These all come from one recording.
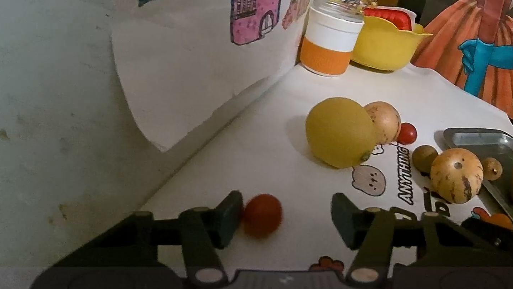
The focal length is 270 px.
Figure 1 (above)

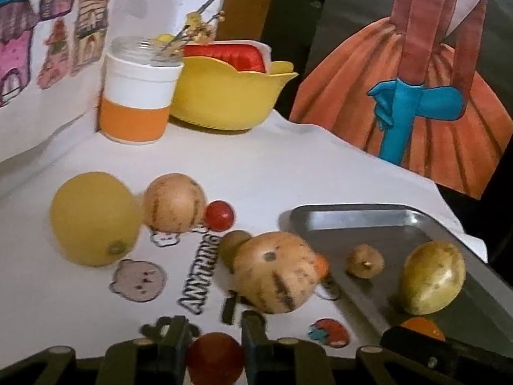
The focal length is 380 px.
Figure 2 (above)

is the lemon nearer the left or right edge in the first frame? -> right
